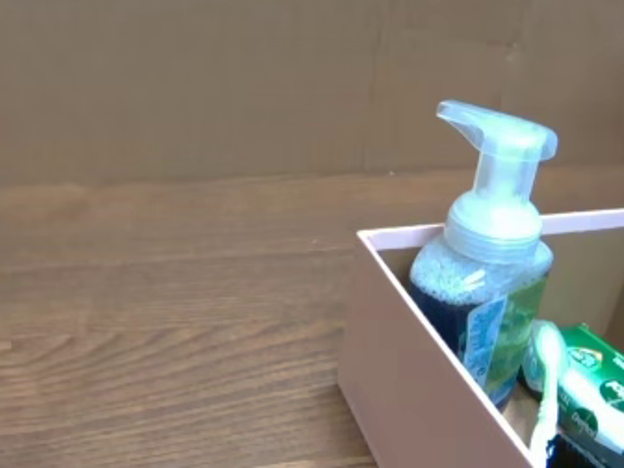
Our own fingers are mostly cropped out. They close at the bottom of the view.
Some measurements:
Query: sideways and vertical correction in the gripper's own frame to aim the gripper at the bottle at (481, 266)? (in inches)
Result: Right by 4.2 inches, down by 2.4 inches
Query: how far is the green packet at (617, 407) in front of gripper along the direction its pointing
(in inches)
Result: 6.7 inches
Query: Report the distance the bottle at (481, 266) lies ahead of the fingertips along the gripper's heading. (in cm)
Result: 17.4 centimeters
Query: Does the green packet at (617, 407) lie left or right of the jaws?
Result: Right
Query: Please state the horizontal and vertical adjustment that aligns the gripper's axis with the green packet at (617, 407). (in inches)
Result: Right by 7.5 inches, down by 5.6 inches
